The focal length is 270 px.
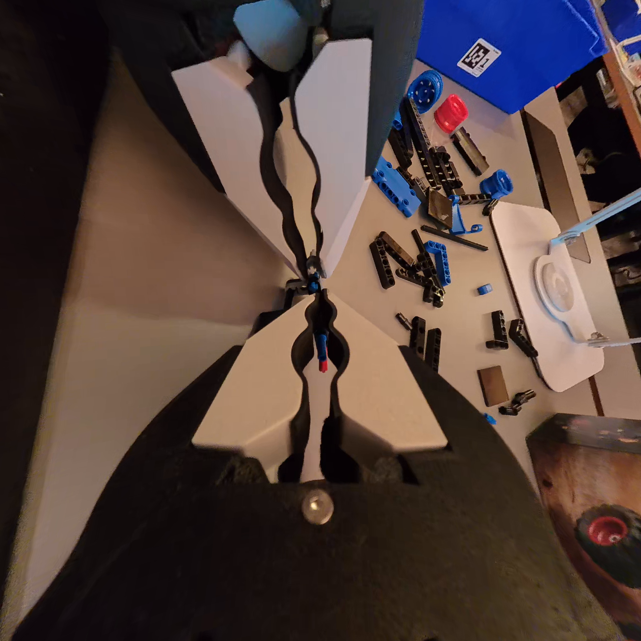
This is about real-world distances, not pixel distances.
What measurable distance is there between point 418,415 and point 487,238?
303 mm

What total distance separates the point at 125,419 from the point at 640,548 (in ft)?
1.111

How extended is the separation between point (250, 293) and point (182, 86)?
0.313 ft

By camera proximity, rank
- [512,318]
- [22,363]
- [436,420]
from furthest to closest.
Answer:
[512,318], [22,363], [436,420]

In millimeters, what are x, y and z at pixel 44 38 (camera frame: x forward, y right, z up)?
(124, -128, 130)

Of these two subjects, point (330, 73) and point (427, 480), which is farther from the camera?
point (330, 73)

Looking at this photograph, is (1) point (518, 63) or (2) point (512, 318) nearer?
(2) point (512, 318)

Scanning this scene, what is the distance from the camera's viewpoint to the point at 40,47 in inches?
4.83

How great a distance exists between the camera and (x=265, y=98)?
0.095m

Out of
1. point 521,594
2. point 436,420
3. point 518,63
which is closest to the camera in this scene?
point 521,594

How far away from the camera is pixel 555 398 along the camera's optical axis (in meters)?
0.288

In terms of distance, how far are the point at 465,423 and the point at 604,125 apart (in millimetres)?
2198

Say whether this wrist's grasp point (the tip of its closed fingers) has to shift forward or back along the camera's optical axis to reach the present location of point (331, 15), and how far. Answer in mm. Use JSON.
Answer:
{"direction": "back", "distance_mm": 76}

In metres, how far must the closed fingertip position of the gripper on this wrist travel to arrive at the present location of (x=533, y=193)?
0.410

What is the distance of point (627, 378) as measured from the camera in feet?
1.266

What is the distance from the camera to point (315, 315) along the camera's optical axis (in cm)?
12.4

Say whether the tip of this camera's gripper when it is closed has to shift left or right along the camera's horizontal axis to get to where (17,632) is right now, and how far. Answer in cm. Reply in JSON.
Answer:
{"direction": "left", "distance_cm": 4.5}

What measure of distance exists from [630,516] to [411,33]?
0.317 meters

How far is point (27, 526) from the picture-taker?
0.101 m

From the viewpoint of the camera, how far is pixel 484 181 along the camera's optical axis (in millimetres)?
312

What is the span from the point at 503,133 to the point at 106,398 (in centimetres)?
53.0

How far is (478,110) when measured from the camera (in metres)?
0.360

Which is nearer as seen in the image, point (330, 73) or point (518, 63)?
point (330, 73)

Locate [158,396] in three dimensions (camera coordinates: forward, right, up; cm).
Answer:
(13.0, -7.8, -3.7)

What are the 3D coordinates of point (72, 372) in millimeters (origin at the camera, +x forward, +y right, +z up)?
(117, -108, -23)

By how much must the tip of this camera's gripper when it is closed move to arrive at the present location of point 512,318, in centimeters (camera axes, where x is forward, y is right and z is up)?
(13.3, 20.3, -1.3)

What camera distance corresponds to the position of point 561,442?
0.226m
